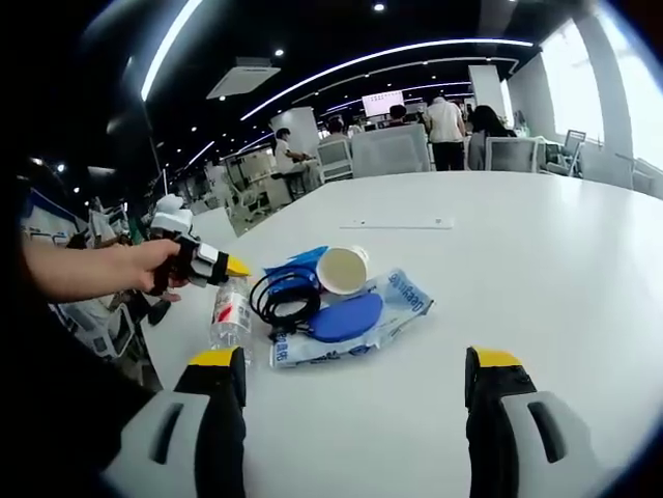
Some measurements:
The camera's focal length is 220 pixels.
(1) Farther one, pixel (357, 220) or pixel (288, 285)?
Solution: pixel (357, 220)
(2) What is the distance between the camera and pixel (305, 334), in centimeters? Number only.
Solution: 29.6
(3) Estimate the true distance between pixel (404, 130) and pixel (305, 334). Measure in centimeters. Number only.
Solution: 126.8
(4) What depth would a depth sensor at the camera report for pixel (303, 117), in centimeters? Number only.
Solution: 460.8
